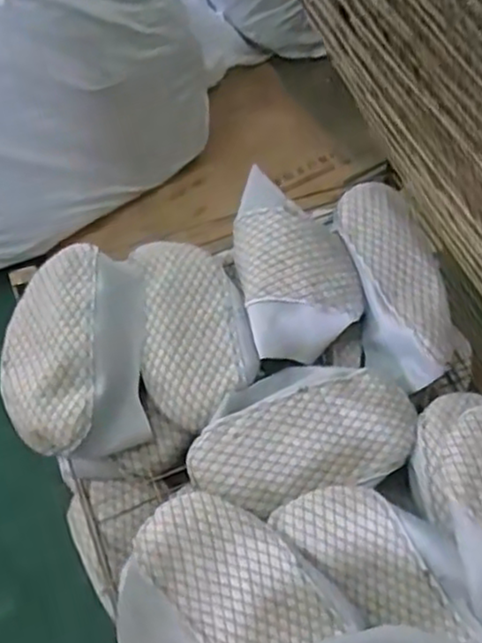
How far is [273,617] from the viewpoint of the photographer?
2.689 ft

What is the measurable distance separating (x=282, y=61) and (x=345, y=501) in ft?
5.215

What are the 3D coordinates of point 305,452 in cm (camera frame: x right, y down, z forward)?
(8.4, 17.0, 90.1)

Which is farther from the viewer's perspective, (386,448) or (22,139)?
(22,139)

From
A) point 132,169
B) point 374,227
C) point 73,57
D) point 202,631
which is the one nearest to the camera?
point 202,631

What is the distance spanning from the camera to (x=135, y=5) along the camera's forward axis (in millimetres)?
1545

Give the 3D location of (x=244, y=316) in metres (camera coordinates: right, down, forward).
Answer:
(0.006, -0.007, 1.009)

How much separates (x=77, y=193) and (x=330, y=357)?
1.003 meters

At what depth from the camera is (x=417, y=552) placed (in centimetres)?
84.9

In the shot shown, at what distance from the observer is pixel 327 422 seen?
2.991 feet

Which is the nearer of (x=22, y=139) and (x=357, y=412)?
(x=357, y=412)

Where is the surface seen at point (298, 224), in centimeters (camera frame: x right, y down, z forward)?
(8.7, -14.4, 104.5)

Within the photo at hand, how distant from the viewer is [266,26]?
2.033 metres

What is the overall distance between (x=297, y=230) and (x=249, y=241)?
0.074 m

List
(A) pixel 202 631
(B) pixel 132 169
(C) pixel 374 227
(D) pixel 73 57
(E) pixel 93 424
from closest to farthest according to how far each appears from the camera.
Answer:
(A) pixel 202 631 < (E) pixel 93 424 < (C) pixel 374 227 < (D) pixel 73 57 < (B) pixel 132 169

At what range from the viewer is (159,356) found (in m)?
0.985

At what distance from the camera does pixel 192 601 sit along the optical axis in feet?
2.688

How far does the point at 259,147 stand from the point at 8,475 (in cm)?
106.3

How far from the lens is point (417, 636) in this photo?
0.788 meters

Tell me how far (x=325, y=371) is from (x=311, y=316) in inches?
3.14

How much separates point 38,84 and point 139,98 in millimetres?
246

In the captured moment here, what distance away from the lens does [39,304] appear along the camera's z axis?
1008 millimetres
